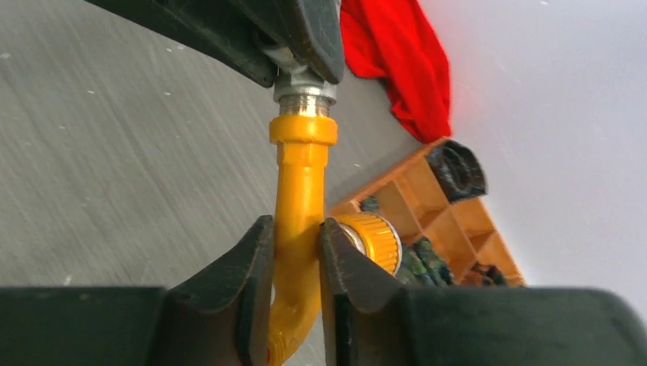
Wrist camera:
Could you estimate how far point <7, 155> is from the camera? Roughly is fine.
29cm
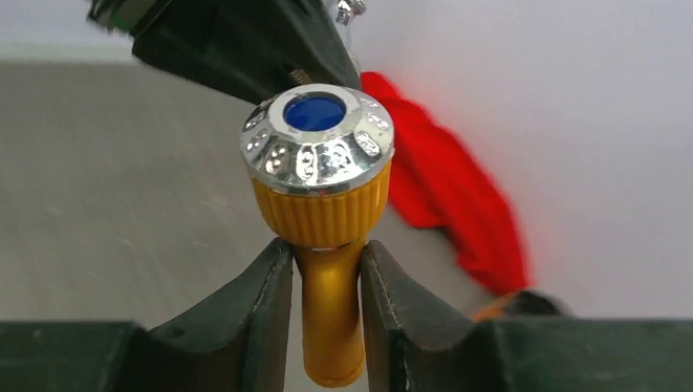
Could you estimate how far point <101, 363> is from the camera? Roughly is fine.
3cm
